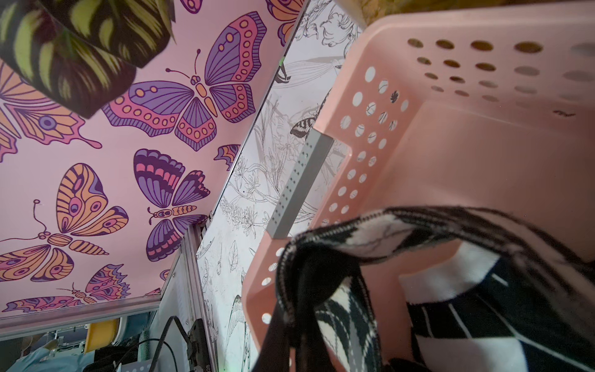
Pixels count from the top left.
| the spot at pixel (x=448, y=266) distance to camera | 13 centimetres. |
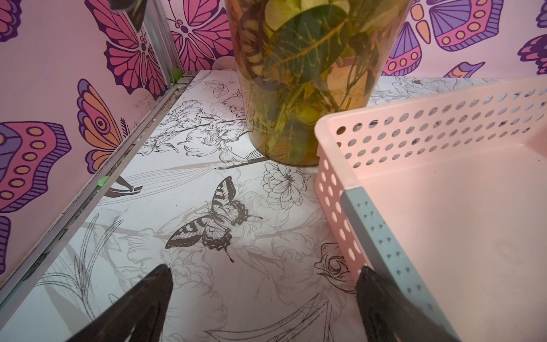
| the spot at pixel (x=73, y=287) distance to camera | 16 centimetres. |
